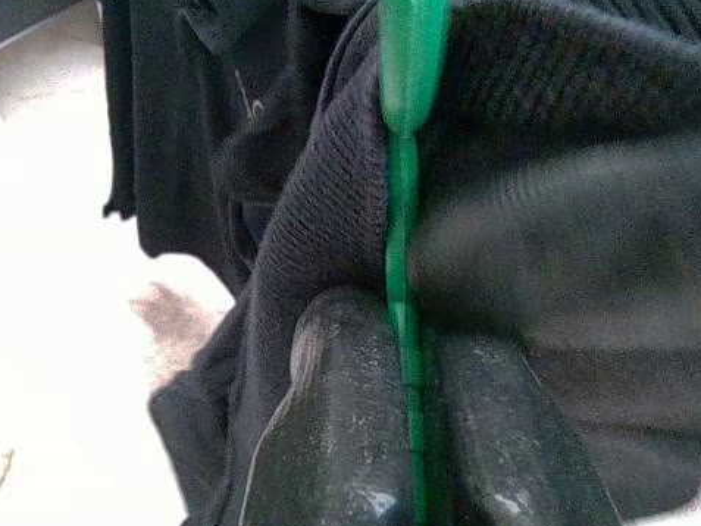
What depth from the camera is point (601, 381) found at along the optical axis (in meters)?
0.097

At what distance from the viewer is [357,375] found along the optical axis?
0.065 m

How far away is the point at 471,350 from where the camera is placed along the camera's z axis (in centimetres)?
7.0

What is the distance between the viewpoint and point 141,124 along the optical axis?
0.624 m

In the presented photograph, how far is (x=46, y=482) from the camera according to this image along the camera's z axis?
79.2 centimetres

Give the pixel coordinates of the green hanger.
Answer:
(412, 12)

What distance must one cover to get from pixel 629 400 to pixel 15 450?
905 mm

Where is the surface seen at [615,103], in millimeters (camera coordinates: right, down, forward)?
(31, -19, 70)

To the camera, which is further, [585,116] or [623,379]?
[623,379]

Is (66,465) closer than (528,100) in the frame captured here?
No

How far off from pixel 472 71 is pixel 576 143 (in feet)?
0.052

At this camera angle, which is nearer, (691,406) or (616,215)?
(616,215)

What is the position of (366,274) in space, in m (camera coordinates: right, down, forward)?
(0.002, 0.002, 0.086)

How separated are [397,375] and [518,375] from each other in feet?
0.044

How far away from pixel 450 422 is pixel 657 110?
0.141ft

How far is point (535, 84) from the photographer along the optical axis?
0.239ft

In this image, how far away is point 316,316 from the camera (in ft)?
0.274

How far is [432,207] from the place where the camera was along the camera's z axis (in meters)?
0.079
